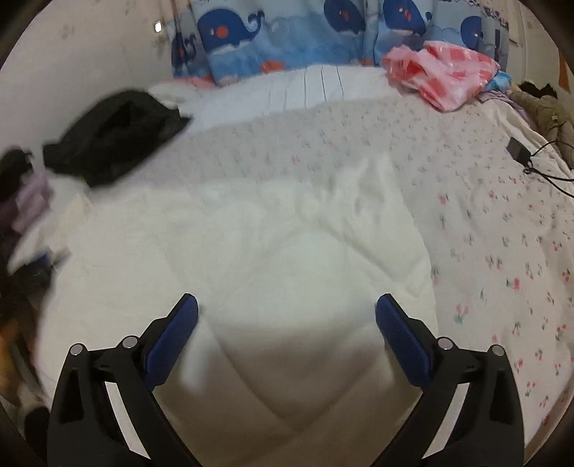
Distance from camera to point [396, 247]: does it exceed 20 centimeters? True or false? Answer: False
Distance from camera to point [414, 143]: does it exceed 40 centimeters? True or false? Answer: False
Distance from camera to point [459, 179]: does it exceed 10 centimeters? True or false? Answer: True
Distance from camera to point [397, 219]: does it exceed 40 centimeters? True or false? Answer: False
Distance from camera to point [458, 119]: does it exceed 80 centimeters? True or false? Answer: False
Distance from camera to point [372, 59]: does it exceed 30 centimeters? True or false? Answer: True
